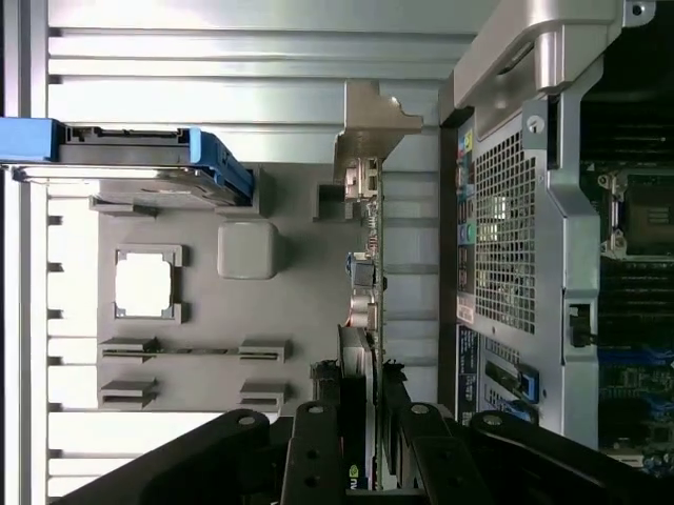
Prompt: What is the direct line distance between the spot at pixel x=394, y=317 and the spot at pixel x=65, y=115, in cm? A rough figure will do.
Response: 33 centimetres

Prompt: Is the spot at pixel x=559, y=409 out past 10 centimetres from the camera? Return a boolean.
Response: true

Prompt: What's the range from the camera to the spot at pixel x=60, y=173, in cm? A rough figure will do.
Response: 20 centimetres

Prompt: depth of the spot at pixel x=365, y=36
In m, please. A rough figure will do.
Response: 0.35 metres

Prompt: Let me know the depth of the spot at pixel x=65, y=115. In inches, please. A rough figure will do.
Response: 14 inches

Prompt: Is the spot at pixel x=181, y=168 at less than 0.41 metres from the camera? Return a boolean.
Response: true

